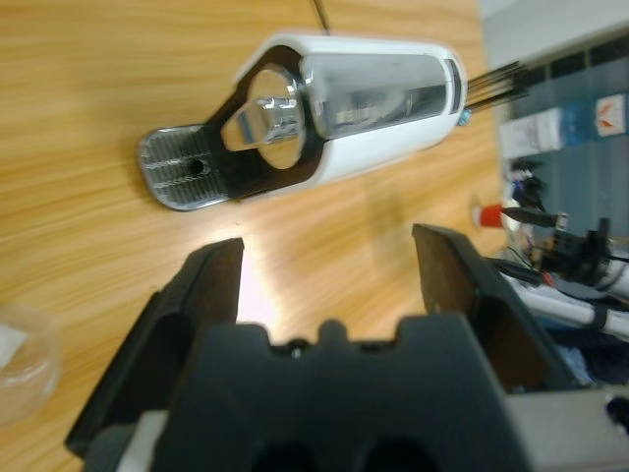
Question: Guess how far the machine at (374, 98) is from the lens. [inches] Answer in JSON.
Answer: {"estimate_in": 8.4}

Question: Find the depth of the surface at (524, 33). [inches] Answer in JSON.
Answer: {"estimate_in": 79.3}

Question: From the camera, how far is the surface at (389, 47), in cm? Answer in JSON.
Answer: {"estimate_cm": 22.6}

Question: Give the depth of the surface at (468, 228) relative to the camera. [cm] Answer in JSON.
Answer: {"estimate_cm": 80.9}

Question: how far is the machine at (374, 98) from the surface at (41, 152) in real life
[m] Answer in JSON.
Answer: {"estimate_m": 0.294}

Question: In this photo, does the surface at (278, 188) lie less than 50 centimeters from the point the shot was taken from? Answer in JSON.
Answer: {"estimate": true}

